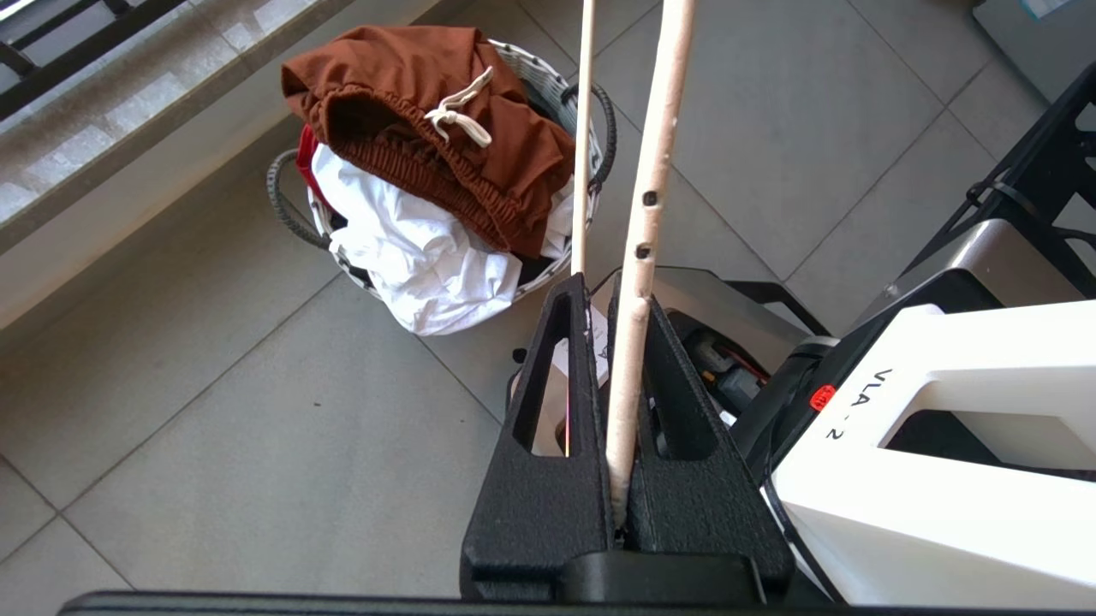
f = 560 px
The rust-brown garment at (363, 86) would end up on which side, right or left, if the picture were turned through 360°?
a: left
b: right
a

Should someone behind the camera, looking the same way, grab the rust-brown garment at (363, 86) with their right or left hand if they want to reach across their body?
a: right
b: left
a

